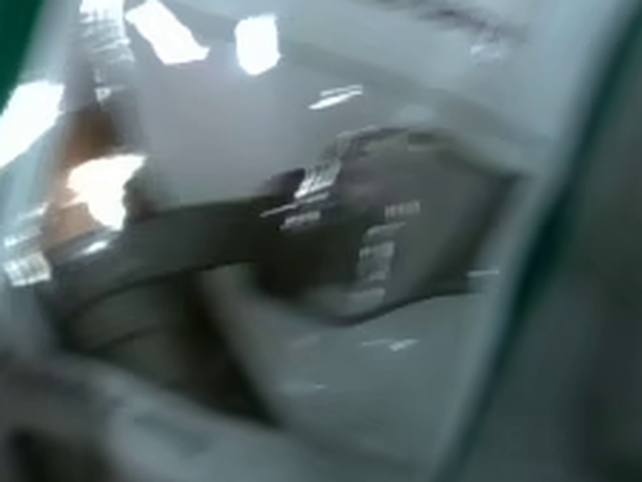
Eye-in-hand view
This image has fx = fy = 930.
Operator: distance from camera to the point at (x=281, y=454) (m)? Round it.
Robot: 0.12 m
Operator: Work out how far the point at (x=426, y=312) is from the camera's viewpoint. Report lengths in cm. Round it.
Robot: 13 cm
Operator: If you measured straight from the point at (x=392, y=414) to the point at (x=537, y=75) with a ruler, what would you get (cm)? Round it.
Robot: 5 cm
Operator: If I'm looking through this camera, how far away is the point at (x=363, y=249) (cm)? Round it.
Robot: 12 cm
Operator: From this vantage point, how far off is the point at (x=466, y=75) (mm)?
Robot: 124 mm
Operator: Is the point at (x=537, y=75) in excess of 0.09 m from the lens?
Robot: yep
